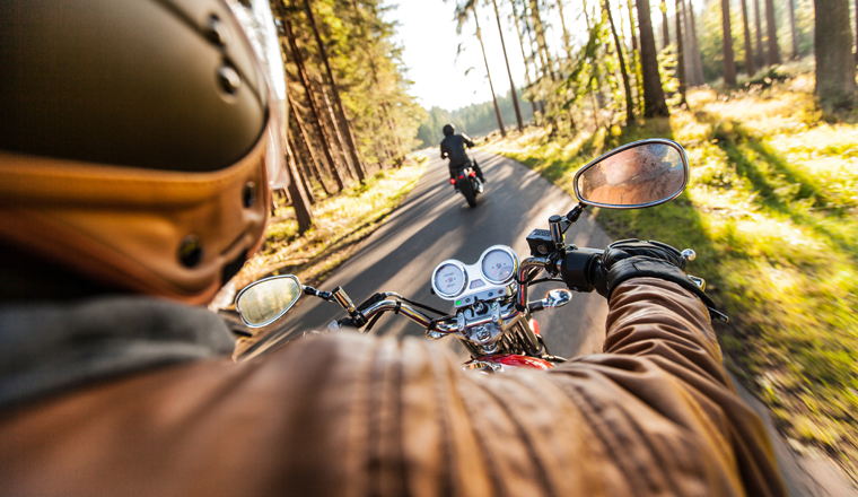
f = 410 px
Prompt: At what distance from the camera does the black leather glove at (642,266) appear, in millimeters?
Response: Its depth is about 473 millimeters.

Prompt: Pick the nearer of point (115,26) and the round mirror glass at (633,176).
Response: Closer: point (115,26)

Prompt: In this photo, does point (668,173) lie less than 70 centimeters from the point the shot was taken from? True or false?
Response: True.

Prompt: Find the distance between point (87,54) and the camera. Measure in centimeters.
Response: Roughly 33.4 centimeters from the viewpoint.

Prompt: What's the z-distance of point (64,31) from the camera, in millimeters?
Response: Depth: 330 millimeters.

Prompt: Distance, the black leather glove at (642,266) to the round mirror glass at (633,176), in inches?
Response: Around 4.6 inches.

